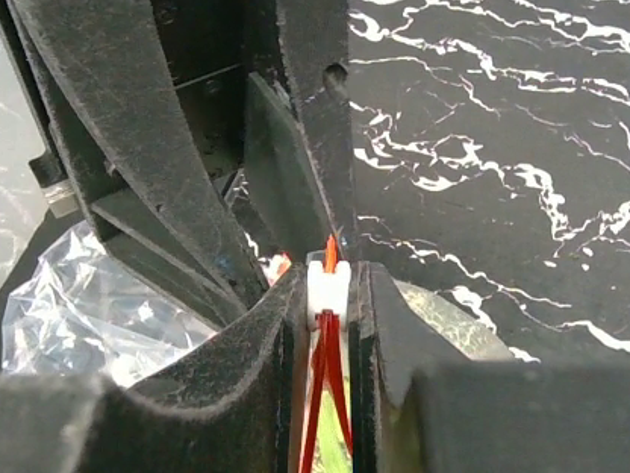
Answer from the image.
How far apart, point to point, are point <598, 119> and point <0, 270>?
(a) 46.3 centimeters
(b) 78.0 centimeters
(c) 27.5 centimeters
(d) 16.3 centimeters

a

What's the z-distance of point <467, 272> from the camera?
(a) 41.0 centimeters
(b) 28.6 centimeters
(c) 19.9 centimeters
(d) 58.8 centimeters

a

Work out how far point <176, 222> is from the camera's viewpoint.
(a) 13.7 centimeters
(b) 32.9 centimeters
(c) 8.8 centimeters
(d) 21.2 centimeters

a

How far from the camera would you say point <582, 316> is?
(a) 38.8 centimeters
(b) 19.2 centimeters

a

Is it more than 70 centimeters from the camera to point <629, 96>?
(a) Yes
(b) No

b

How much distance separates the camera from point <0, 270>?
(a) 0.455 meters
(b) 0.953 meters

a

